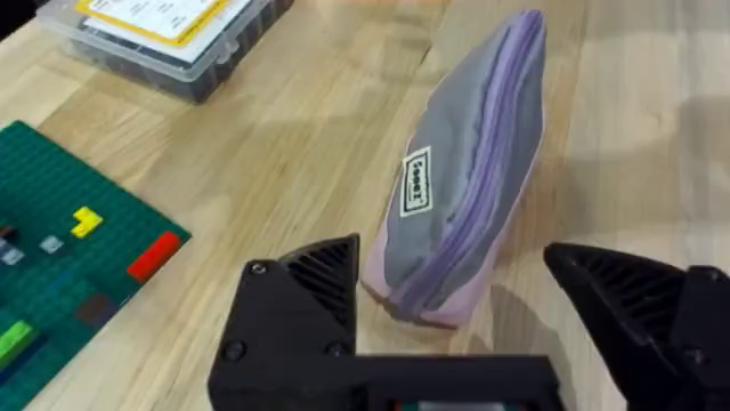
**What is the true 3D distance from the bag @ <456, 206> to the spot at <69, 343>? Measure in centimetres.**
22.0 cm or so.

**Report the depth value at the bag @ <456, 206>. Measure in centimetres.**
19.3 cm from the camera.

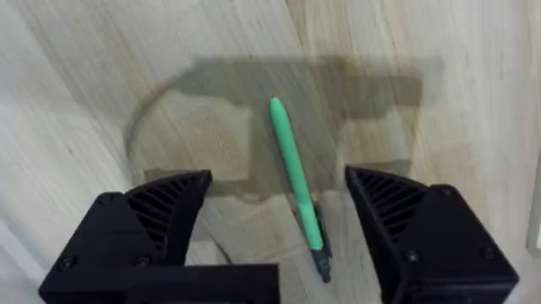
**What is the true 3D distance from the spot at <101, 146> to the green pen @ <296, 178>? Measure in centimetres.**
12.5 cm or so.

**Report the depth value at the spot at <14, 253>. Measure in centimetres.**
21.3 cm from the camera.

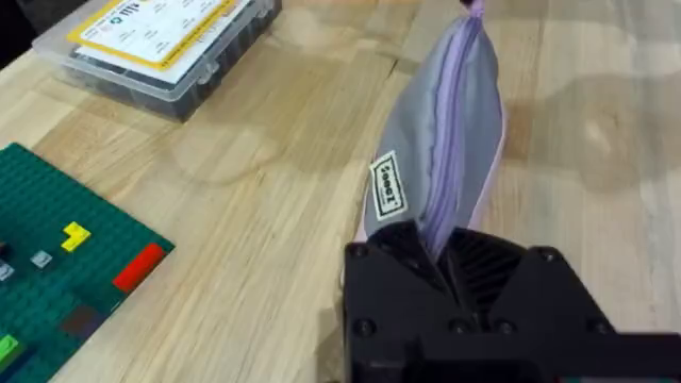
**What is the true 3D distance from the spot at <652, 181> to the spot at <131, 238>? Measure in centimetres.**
40.4 cm or so.

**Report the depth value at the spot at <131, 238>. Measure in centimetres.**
26.1 cm from the camera.

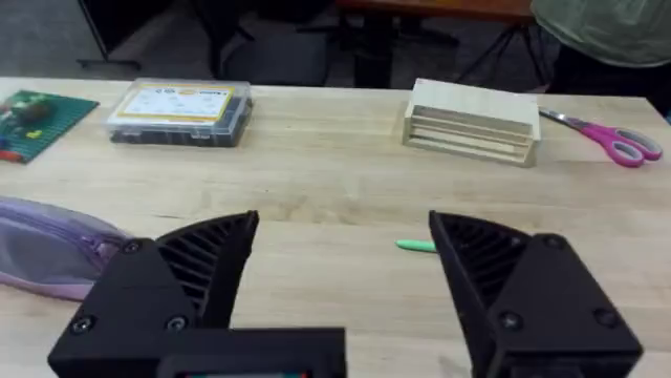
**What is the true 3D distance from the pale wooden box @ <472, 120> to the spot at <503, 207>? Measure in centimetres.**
13.6 cm or so.

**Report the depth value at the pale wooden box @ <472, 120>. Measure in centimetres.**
55.0 cm from the camera.

